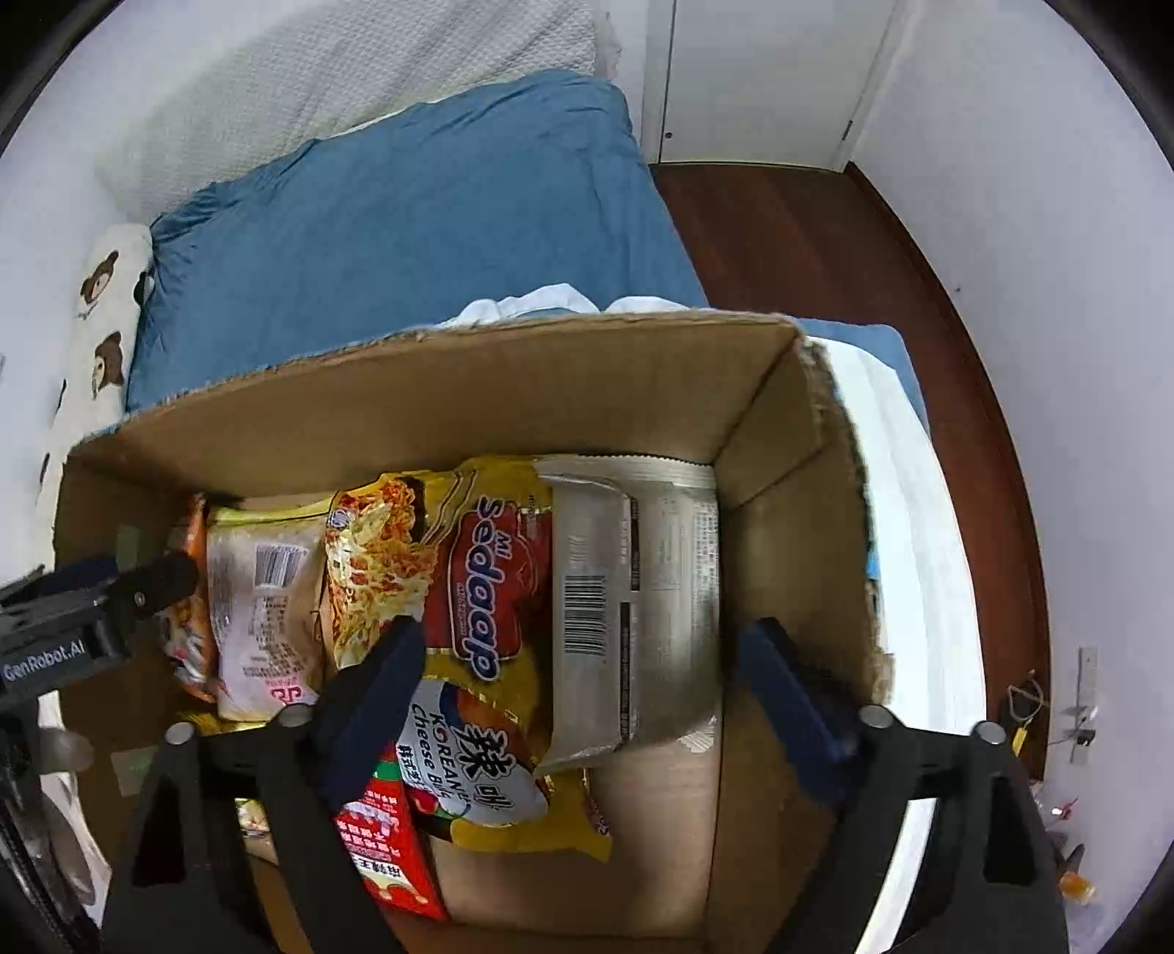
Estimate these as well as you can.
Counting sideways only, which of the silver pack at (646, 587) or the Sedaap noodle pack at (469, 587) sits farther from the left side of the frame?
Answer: The silver pack.
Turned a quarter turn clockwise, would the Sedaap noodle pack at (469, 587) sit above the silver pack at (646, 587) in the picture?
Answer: Yes.
